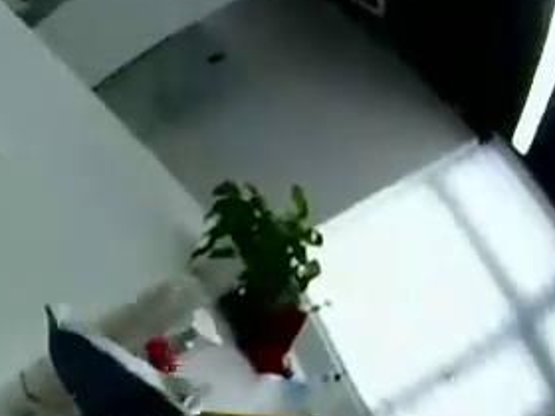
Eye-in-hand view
Of point (407,337) and point (222,409), nearest the camera position is point (222,409).
The distance from the camera to point (76,62) is 2.7 metres.
Between point (193,133) and point (222,337), the one that lies farther from the camera is point (193,133).
With point (421,205) set to zero depth, point (254,24) sits at 1.0 metres.
Between point (222,409) and point (222,337), the distance is 0.3 metres.
